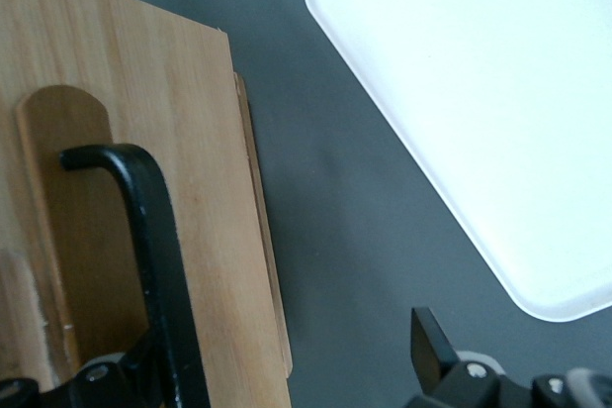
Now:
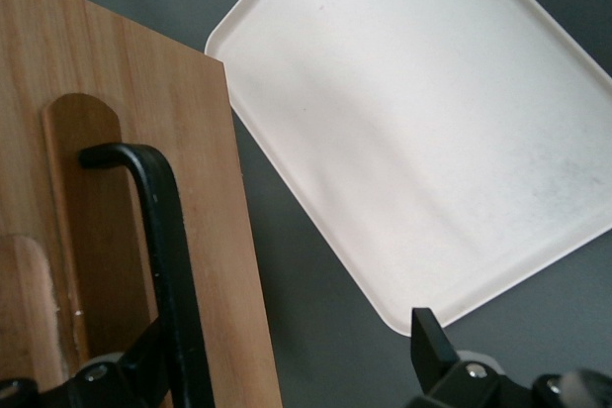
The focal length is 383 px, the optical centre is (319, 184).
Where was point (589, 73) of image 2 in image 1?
out of view
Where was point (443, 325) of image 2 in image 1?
[591, 310]
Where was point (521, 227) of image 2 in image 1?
out of view
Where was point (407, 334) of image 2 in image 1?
[541, 317]
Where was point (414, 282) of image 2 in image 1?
[554, 261]
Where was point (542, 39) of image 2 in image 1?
out of view
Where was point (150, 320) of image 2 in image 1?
moved
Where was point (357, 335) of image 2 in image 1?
[476, 316]
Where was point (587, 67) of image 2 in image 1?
out of view
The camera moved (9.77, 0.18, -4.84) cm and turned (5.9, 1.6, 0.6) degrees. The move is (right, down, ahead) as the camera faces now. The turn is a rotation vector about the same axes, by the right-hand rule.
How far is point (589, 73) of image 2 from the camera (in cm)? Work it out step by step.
Match in image 1: out of view, so can't triangulate
Depth ≈ 29.6 cm
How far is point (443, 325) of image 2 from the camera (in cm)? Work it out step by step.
Match in image 1: (591, 310)
Lens distortion: small
Corrected for the turn = (591, 310) rotated by (-5.9, -1.6, -0.6) degrees = (587, 349)
Shift in x = 587 - 443 = 144 px
Pixels from centre = 587 - 319 = 268 px
Depth = (focal length * move right - pixels from centre * move ahead) / shift = (383 * 9.77 - 268 * (-4.84)) / 144 = (3741.91 - (-1297.12)) / 144 = 5039.03 / 144 = 35.0 cm
